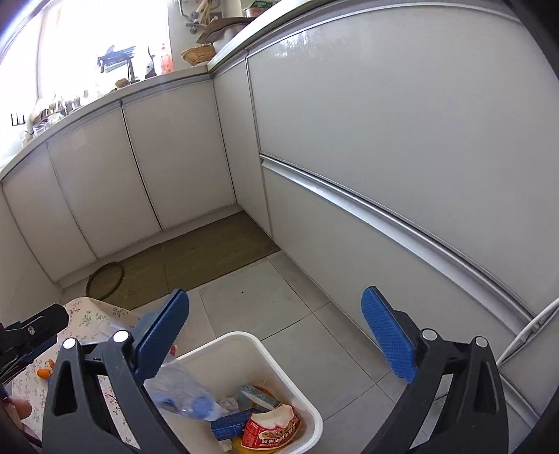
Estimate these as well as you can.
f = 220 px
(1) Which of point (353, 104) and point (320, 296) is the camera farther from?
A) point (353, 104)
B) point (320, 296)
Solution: B) point (320, 296)
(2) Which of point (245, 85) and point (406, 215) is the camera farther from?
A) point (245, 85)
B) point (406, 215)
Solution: A) point (245, 85)
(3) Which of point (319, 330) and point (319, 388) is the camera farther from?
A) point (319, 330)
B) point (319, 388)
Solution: A) point (319, 330)
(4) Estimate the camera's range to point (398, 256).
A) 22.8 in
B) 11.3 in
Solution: B) 11.3 in
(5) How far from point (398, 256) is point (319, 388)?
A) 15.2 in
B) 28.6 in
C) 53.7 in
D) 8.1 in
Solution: A) 15.2 in
